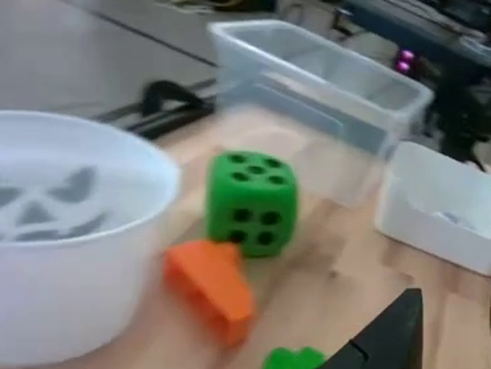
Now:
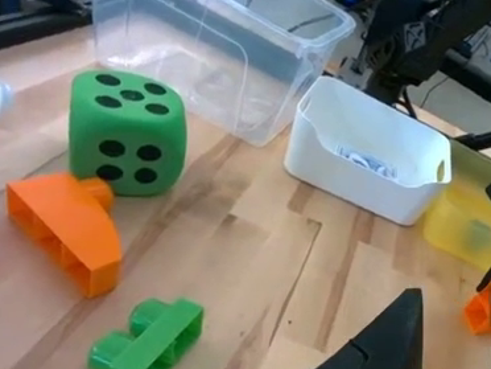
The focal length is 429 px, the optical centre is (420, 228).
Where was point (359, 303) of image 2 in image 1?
[456, 351]
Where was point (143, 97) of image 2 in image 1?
[264, 171]
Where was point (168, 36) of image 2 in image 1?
[271, 120]
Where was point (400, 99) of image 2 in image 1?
[472, 157]
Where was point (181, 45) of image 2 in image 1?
[282, 127]
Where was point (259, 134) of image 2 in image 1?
[351, 198]
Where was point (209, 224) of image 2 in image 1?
[316, 280]
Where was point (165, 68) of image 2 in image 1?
[272, 145]
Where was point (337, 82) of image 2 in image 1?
[416, 146]
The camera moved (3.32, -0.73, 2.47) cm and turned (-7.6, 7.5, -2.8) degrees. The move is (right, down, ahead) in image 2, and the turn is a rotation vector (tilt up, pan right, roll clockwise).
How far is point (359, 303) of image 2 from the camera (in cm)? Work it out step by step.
In image 1: (456, 351)
Lens distortion: small
Corrected for the turn = (456, 351) rotated by (7.6, -7.5, 2.8) degrees = (395, 291)
Disparity in x = 395 - 359 = 36 px
Pixels from centre = 395 - 420 = -25 px
Depth = (focal length · move right - pixels from centre · move ahead) / disparity = (429 · 3.32 - (-25) · 2.47) / 36 = (1424.28 - (-61.75)) / 36 = 1486.03 / 36 = 41.3 cm
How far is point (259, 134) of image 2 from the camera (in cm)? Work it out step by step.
In image 1: (351, 198)
Lens distortion: small
Corrected for the turn = (351, 198) rotated by (7.6, -7.5, 2.8) degrees = (293, 133)
Disparity in x = 293 - 259 = 34 px
Pixels from centre = 293 - 420 = -127 px
Depth = (focal length · move right - pixels from centre · move ahead) / disparity = (429 · 3.32 - (-127) · 2.47) / 34 = (1424.28 - (-313.69)) / 34 = 1737.97 / 34 = 51.1 cm
